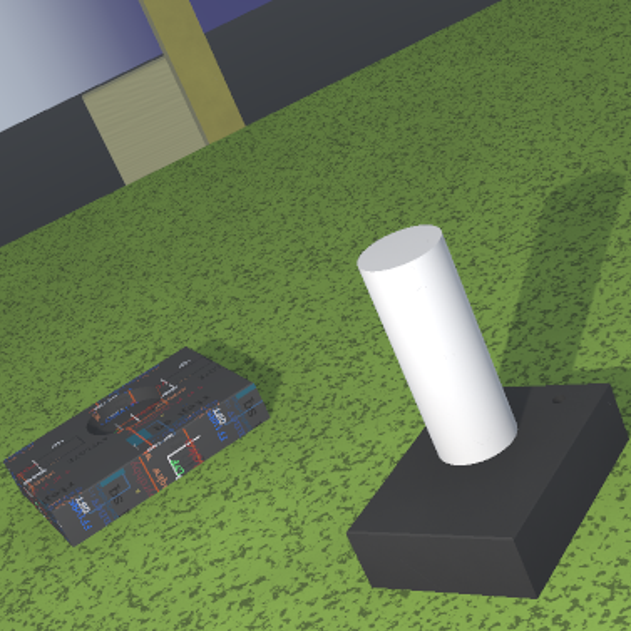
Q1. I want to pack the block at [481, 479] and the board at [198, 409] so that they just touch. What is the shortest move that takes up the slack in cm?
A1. 10.1

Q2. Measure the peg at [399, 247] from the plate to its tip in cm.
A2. 6.7

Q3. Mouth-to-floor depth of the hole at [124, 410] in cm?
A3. 0.6

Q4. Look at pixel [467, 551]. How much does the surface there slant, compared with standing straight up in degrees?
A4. 0

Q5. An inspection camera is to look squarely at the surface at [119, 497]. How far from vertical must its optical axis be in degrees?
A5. 90

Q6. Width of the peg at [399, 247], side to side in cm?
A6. 2.5

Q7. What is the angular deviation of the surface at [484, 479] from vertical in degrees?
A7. 90

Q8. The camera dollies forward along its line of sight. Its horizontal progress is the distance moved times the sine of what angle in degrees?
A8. 67

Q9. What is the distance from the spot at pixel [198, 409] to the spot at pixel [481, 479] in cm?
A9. 15.7

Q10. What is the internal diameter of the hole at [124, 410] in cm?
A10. 3.3

